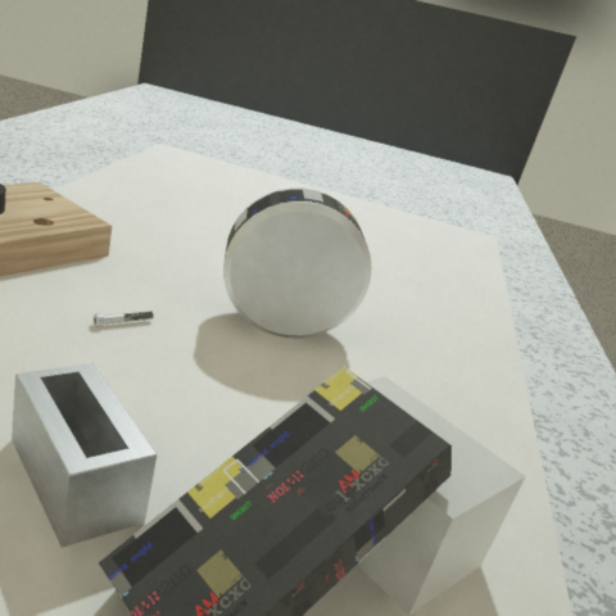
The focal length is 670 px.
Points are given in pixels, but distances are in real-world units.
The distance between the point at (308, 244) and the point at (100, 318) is 12.2 centimetres.
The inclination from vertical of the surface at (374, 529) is 0 degrees.
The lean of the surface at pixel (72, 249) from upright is 0 degrees.
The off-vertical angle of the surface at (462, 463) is 90 degrees.
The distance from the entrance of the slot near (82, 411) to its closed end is 2.4 centimetres.
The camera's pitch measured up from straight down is 65 degrees.
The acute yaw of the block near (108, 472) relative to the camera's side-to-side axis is 52 degrees.
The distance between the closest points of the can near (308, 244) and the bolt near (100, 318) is 4.4 centimetres.
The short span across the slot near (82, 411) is 1.6 centimetres.
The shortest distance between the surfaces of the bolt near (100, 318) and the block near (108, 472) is 8.4 centimetres.
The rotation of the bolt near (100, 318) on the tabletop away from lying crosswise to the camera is 37 degrees.
